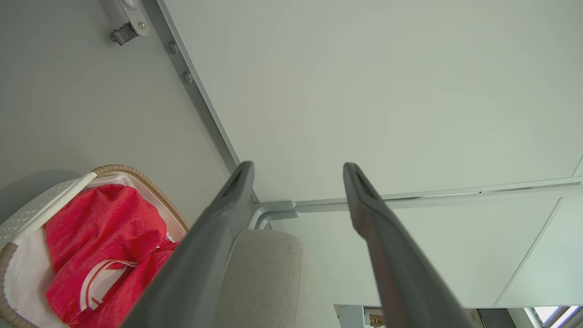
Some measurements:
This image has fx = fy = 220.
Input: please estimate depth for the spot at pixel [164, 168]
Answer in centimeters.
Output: About 62.5 cm.
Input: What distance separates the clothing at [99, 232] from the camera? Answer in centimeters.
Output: About 32.9 cm.
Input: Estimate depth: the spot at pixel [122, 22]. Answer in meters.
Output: About 0.505 m.
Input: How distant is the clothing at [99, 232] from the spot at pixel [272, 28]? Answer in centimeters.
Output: About 59.7 cm.
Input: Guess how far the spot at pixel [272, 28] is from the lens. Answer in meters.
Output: About 0.586 m.
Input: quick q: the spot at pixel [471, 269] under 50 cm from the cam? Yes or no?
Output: No.
